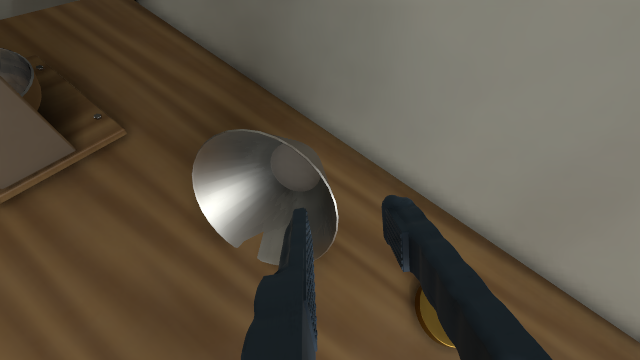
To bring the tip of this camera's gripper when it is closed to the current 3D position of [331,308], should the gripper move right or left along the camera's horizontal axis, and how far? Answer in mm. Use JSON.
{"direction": "right", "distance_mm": 21}

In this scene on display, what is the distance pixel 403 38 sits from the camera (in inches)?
10.68

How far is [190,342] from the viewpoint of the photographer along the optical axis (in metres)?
0.255

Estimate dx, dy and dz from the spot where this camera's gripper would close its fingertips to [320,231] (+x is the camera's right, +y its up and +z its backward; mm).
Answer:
(8, -22, -89)

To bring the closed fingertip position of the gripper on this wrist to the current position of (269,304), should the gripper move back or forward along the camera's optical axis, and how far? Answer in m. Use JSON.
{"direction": "back", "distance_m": 0.092}

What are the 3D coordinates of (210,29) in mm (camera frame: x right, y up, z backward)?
(-197, 271, -452)

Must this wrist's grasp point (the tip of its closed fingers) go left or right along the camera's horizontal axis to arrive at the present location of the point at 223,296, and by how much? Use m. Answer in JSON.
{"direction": "left", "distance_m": 0.101}

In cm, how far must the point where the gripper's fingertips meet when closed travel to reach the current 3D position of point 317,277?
13.8

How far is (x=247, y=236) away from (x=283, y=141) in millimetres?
159

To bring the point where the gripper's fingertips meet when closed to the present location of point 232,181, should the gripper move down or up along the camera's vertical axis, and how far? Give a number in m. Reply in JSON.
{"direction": "up", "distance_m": 0.035}

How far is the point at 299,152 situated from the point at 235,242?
16.4 centimetres

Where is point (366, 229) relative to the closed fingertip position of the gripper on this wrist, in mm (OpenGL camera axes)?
(74, -33, -156)

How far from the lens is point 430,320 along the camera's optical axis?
0.296 meters

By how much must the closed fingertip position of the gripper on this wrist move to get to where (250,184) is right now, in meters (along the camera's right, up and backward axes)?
(-0.086, 0.031, -0.137)

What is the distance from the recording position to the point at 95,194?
1.031ft

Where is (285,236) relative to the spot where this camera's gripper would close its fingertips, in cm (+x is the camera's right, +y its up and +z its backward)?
(-1.7, -0.3, 2.2)

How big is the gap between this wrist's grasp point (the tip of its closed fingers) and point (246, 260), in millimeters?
147

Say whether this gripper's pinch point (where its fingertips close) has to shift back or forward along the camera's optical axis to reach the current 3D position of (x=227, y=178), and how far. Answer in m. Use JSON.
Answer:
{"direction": "forward", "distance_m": 0.109}

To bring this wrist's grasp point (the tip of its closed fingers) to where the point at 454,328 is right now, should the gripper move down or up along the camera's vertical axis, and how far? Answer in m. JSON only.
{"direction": "down", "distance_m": 0.027}

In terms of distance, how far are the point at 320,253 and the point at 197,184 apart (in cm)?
15.8
